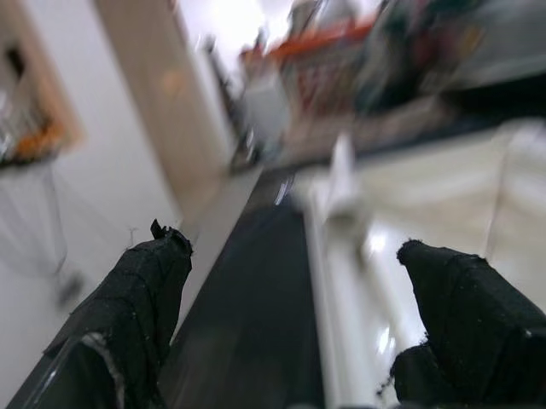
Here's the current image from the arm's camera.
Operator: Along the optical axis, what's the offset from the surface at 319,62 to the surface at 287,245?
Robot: -57.2cm
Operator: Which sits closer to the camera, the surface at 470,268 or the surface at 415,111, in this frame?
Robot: The surface at 470,268
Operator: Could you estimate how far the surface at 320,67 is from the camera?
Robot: 104.4cm
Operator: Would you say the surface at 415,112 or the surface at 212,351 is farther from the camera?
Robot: The surface at 415,112
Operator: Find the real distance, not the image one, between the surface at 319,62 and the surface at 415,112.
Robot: 32.1cm
